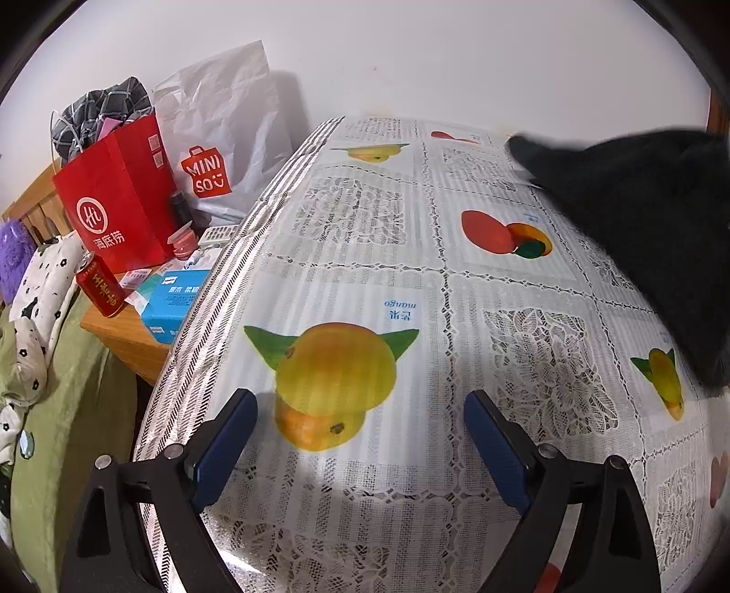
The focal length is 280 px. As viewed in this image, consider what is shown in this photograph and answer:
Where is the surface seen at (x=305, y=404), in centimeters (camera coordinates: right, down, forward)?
(-2.2, 3.7, 11.0)

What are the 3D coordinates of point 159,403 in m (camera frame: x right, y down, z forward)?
(-0.099, 0.043, 0.107)

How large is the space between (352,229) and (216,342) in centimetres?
11.2

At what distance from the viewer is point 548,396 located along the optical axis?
4.23 inches

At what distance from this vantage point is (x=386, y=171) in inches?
9.33

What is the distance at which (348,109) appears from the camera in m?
0.397

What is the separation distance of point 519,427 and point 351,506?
0.214 feet

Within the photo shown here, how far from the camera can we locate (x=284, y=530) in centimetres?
7.8

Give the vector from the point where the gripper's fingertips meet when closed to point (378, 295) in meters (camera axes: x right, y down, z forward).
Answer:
(0.010, -0.045, 0.015)

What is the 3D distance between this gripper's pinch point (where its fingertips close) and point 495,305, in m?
0.085

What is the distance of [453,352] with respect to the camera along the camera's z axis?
12.4 centimetres

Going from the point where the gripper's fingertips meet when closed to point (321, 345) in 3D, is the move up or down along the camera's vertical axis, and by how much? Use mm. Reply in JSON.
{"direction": "up", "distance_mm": 21}

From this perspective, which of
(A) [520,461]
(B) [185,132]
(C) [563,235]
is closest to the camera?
(A) [520,461]

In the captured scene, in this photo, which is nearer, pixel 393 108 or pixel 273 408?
pixel 273 408

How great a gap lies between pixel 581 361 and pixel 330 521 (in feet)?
0.476

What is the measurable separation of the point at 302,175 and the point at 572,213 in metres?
0.275

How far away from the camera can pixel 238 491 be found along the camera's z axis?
3.39 inches

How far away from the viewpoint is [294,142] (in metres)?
0.453

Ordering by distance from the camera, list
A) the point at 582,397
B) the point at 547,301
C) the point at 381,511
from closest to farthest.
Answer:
the point at 381,511, the point at 582,397, the point at 547,301

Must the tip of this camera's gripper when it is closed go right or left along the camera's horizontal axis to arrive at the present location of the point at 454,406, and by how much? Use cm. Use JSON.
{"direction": "right", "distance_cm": 4.0}

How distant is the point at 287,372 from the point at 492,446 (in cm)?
8.8

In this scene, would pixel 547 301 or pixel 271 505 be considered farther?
pixel 547 301

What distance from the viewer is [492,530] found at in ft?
0.245

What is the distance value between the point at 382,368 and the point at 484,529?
83 mm

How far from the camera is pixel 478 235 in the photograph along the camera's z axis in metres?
0.180

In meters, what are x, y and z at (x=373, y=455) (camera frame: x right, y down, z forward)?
(0.005, 0.053, 0.097)

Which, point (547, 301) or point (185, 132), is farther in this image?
point (185, 132)
